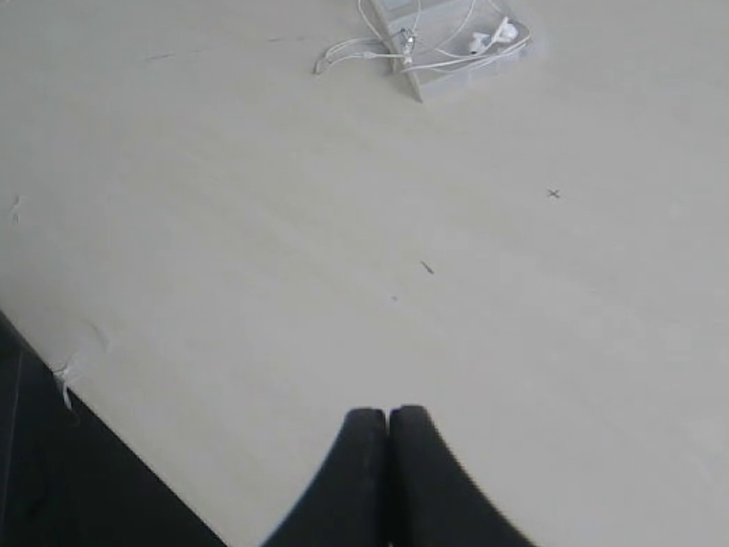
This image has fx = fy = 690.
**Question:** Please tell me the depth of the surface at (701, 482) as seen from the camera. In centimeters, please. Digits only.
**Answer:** 37.2

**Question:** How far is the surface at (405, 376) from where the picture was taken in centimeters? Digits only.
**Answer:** 44.2

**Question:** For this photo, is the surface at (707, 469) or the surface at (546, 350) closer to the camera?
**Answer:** surface at (707, 469)

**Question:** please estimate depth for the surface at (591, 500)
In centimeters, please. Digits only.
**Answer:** 37.9

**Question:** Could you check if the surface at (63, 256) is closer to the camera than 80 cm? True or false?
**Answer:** True.

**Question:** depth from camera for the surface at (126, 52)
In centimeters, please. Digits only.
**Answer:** 70.0

